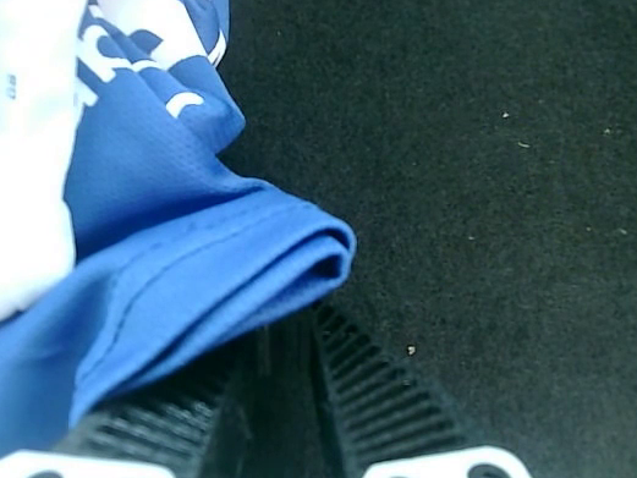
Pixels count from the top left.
The range from the camera to pixel (237, 248) is four inches.
The range from the camera to the blue shirt at (195, 262) is four inches.
The range from the camera to pixel (476, 276) is five inches.
The range from the camera to pixel (228, 82) is six inches.
The range from the camera to pixel (514, 165) is five inches.
The range from the camera to pixel (323, 66) is six inches.
The blue shirt at (195, 262) and pixel (476, 276) are three inches apart.
